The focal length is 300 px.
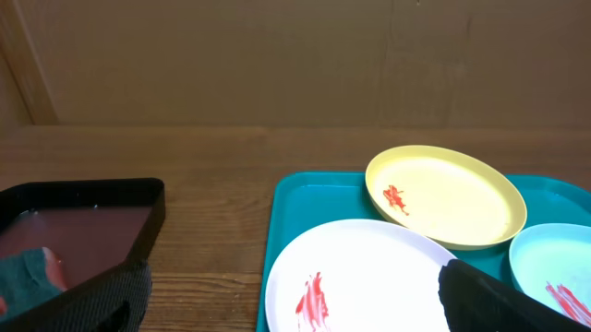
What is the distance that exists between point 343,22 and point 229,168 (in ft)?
1.059

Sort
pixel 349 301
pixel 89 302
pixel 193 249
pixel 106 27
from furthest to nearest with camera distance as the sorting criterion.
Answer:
1. pixel 106 27
2. pixel 193 249
3. pixel 349 301
4. pixel 89 302

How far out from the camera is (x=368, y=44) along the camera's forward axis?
544 mm

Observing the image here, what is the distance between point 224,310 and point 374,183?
0.235 m

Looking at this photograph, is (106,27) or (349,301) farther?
(106,27)

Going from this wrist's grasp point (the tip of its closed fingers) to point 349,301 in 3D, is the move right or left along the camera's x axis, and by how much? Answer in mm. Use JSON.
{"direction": "right", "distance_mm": 48}

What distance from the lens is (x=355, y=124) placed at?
62.2 centimetres

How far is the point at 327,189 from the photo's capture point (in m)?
0.414

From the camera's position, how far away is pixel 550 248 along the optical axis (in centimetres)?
31.6

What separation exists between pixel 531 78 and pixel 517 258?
0.450m

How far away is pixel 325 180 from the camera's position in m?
0.421

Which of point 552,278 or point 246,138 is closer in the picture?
point 552,278

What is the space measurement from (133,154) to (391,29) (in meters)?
0.499

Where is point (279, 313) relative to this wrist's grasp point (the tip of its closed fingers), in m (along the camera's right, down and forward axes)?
(-0.013, 0.087, 0.152)

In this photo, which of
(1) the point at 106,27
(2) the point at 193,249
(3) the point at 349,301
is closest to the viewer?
(3) the point at 349,301

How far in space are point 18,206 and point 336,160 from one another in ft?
1.383

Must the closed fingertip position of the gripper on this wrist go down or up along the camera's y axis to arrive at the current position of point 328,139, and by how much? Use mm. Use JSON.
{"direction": "up", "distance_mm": 85}

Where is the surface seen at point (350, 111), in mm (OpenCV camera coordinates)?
(109, -113, 608)

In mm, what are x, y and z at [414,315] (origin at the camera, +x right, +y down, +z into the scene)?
(100, 127, 253)

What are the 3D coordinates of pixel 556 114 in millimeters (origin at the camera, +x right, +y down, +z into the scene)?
(537, -108, 614)

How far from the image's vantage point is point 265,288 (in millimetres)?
267

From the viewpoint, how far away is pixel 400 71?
56.8 cm

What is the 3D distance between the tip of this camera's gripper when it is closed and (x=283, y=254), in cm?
20.2

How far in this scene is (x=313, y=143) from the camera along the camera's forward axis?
0.547m

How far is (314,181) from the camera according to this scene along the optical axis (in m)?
0.420

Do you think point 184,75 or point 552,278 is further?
point 184,75

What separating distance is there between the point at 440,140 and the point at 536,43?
24.7 cm
